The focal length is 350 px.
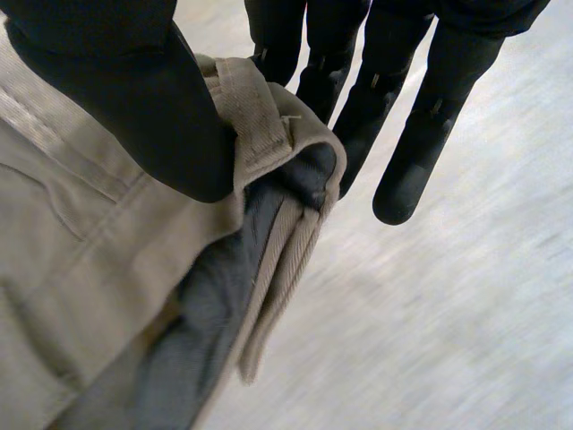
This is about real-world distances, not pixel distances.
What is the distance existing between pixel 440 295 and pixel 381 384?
5.76 inches

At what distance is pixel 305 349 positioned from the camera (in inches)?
18.71

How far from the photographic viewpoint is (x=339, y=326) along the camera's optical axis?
0.474 meters

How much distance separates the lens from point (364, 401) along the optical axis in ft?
1.564

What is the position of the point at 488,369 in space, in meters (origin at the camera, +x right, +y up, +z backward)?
(0.282, -0.217, -0.481)

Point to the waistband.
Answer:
(260, 121)

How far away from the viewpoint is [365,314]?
0.475 meters

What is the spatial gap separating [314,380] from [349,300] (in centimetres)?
11.9

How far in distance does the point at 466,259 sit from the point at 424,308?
0.283 feet

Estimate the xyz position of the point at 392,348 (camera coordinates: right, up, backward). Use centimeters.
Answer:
(14.9, -18.6, -47.8)

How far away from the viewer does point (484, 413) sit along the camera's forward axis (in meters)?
0.481

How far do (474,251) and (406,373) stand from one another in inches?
7.47

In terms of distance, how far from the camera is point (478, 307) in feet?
1.564

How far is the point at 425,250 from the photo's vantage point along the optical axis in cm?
47.1

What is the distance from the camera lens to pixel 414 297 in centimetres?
47.6
